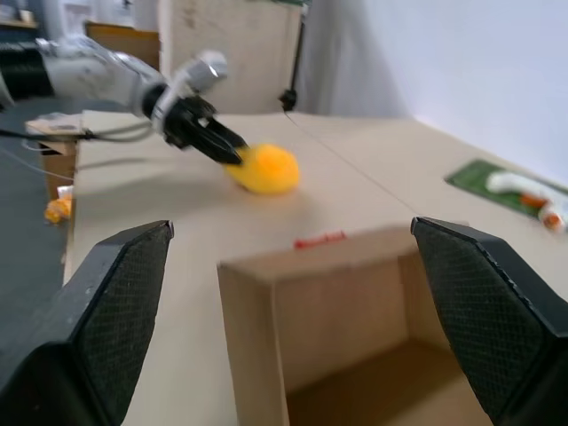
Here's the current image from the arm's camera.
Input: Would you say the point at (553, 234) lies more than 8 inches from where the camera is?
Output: yes
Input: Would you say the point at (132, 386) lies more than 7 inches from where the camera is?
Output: no
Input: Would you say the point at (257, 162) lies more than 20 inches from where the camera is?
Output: no
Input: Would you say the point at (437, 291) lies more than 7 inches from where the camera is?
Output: no
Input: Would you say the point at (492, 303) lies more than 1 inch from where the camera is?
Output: yes
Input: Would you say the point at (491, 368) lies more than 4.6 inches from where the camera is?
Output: no
